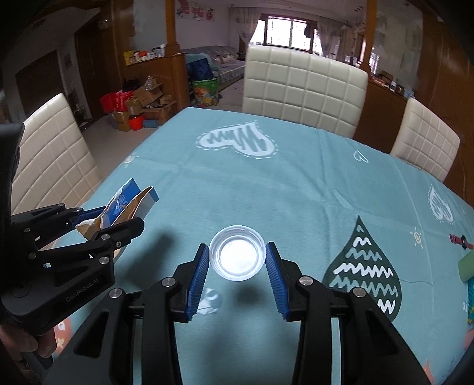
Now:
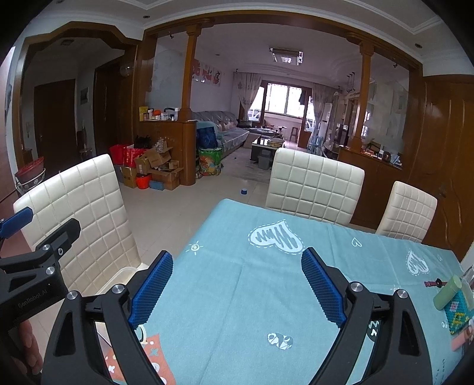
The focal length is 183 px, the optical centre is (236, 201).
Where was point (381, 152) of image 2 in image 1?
[394, 84]
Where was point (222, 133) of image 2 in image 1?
[220, 65]
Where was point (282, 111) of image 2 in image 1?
[286, 44]
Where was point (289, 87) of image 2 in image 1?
[292, 21]
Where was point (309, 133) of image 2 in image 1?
hidden
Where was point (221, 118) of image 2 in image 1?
[219, 51]
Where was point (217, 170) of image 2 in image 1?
[214, 100]
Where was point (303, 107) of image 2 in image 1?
[308, 40]
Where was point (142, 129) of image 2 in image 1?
[129, 73]
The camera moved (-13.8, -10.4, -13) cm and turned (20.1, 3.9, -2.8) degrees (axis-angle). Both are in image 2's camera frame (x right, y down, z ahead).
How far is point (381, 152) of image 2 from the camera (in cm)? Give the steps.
Match in image 1: (394, 84)
Lens distortion: too large to triangulate
Estimated depth ≈ 163.2 cm
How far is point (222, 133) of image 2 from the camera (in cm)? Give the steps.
Match in image 1: (220, 65)
Lens distortion: too large to triangulate
Estimated depth ≈ 400.9 cm
